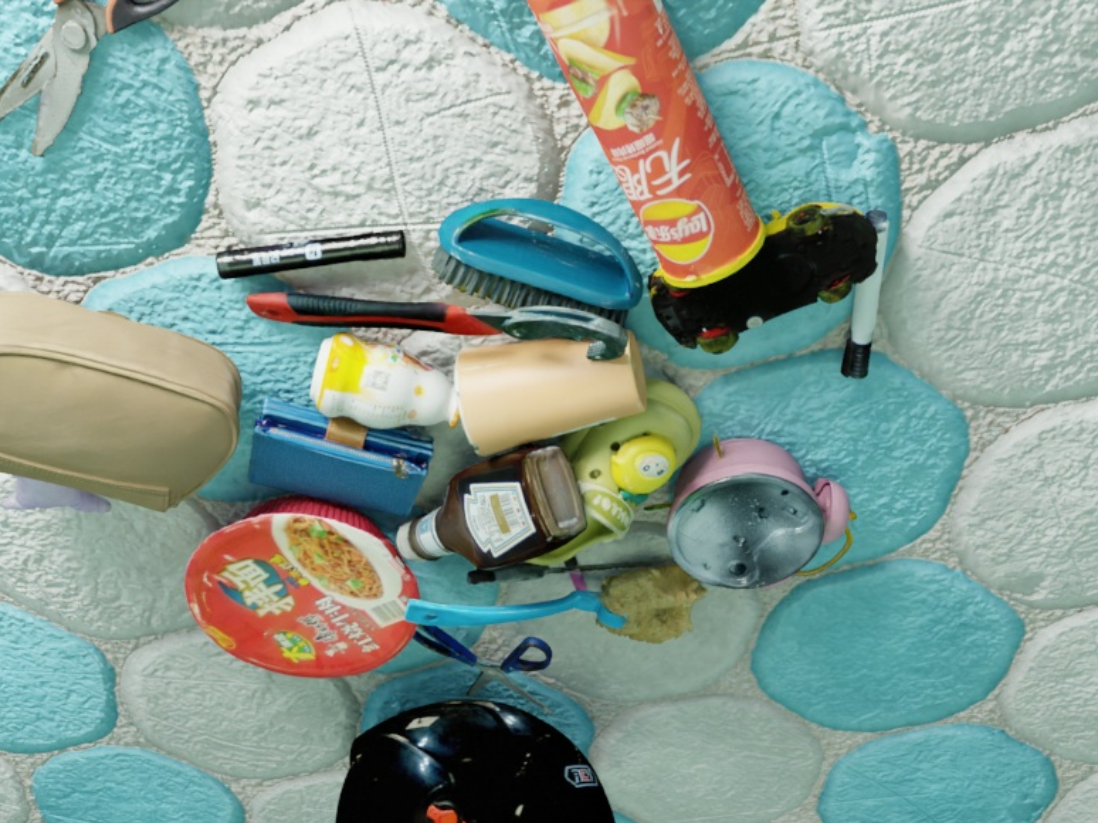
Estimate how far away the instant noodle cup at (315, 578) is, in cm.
107.4
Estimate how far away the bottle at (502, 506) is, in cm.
98.5
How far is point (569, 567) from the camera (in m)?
1.035
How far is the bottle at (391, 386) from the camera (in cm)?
93.7
